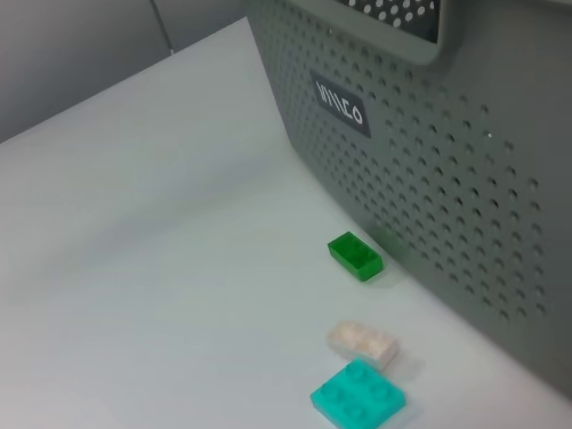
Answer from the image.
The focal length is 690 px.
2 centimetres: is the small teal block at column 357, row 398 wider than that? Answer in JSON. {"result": true}
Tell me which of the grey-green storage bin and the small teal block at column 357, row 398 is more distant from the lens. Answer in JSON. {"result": "small teal block"}
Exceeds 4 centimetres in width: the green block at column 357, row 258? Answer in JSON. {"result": false}
